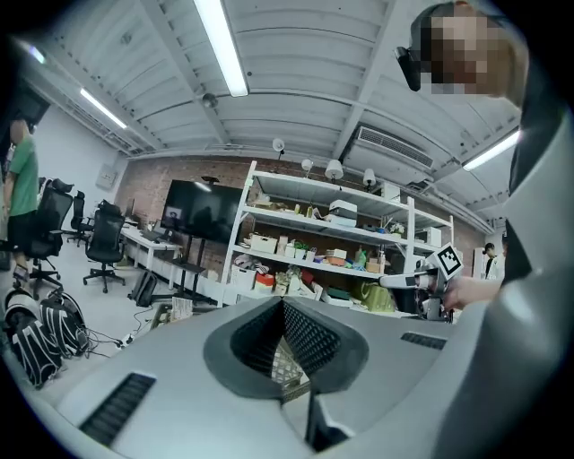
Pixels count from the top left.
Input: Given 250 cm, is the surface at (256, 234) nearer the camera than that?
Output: yes
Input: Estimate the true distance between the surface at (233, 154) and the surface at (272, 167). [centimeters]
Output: 76.7 cm
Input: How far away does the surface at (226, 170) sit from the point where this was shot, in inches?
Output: 86.8 in
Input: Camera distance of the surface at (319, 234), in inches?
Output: 77.3 in
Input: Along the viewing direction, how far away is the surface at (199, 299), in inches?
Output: 66.1 in
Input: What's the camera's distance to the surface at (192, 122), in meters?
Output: 1.782 m
